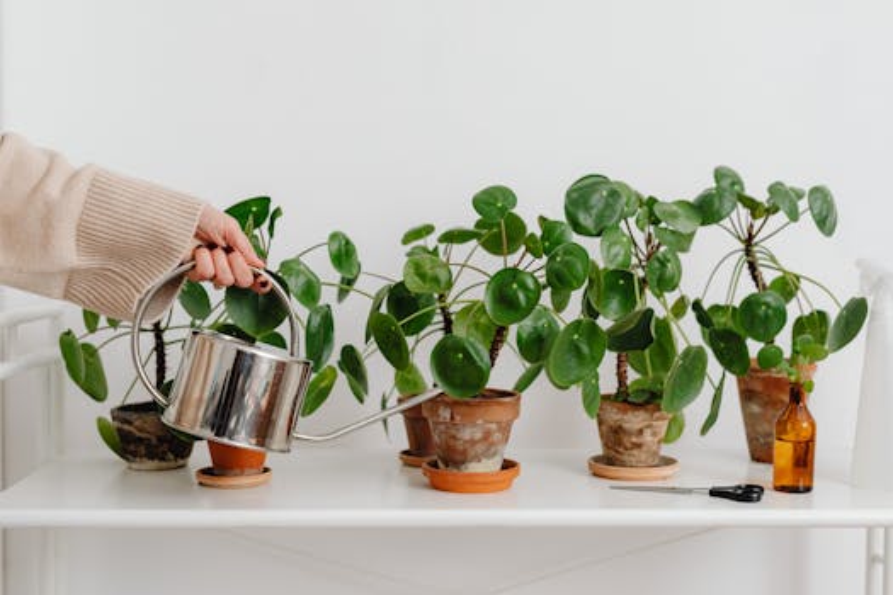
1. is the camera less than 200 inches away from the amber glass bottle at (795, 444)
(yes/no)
yes
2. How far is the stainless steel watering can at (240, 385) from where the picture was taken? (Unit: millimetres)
1863
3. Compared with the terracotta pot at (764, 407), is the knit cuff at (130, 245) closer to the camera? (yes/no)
yes
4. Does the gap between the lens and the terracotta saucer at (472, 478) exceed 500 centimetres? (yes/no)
no
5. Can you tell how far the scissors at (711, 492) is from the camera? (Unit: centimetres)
208.3
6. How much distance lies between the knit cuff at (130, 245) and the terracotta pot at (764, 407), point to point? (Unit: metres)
0.898
